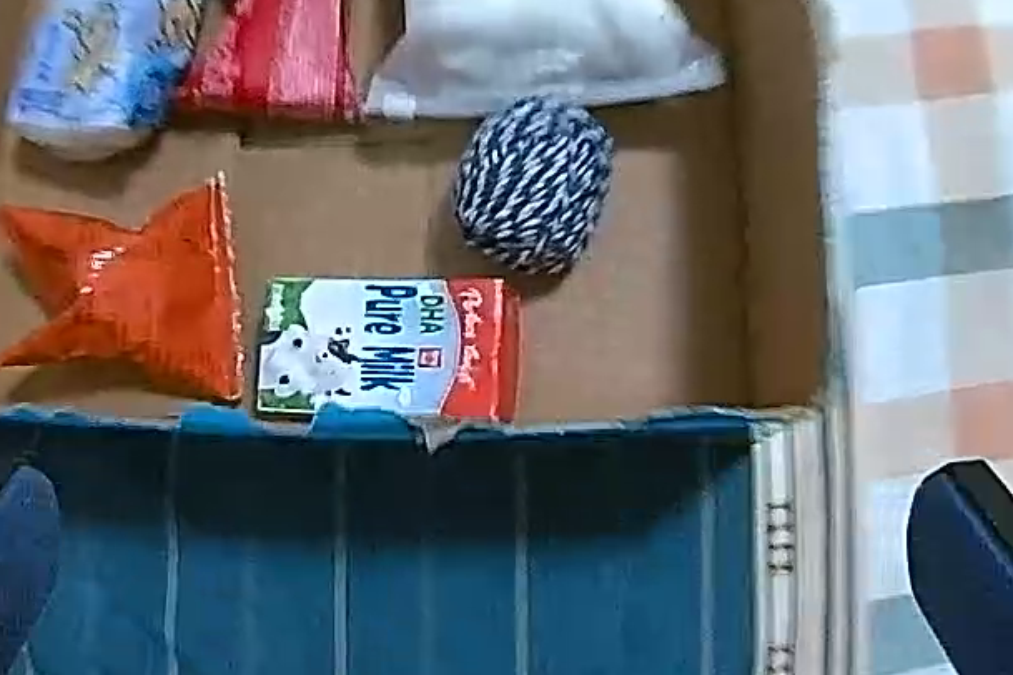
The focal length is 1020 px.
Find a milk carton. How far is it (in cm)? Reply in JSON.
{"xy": [383, 353], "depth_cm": 39.1}
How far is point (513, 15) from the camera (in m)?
0.39
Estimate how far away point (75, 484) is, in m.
0.40
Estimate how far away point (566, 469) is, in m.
0.39
